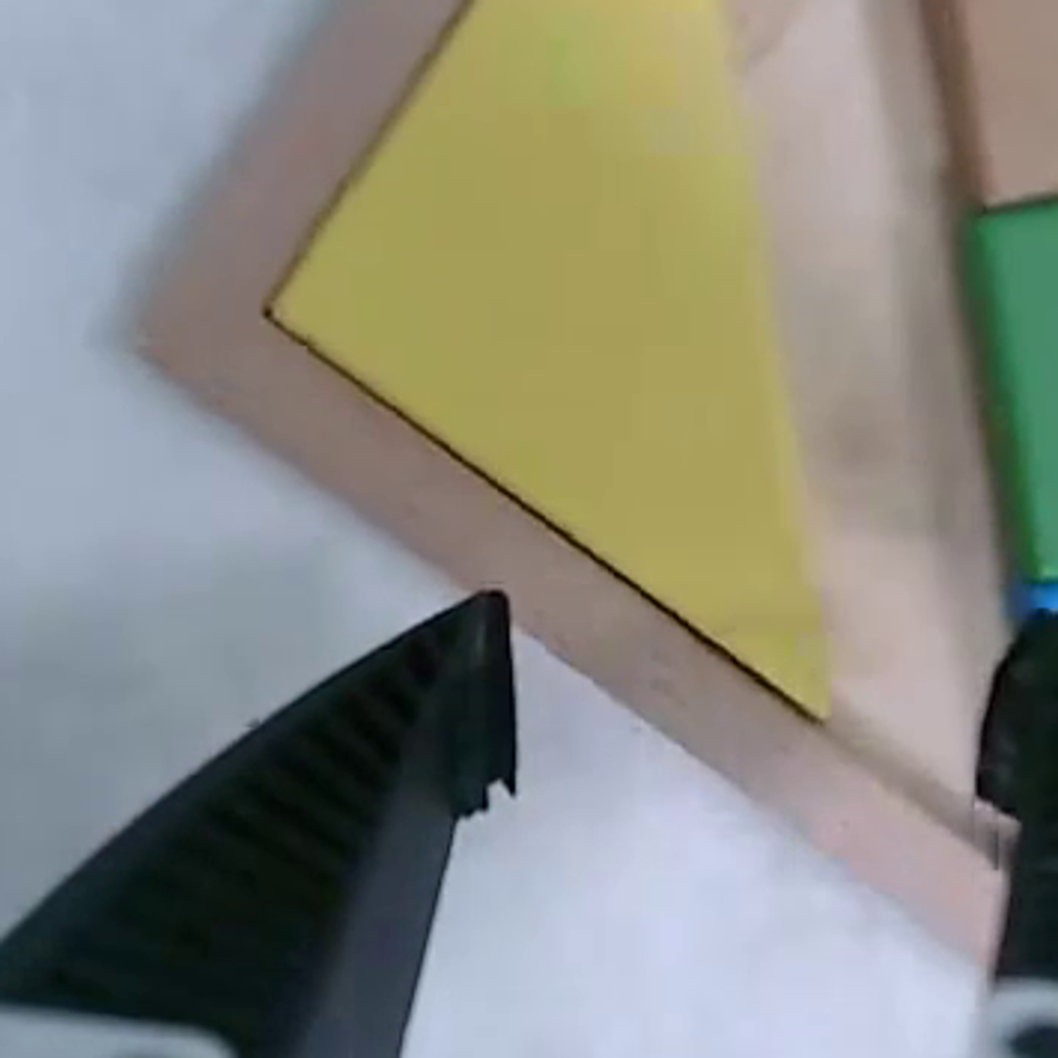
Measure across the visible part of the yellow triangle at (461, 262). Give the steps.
Actual span ≈ 5.1 cm
Edges: (283, 289), (758, 218)
Span in pixels = √((758 − 283)² + (289 − 218)²) = 480 px
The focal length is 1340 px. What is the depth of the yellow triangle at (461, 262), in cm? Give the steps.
Depth = focal length × actual span / span in pixels = 1340 × 5.1 / 480 = 14.2 cm
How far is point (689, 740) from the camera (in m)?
0.15
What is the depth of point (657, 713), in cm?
14.6
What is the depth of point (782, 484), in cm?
14.4
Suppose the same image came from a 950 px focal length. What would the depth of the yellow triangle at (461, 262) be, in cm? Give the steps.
Depth = focal length × actual span / span in pixels = 950 × 5.1 / 480 = 10.1 cm
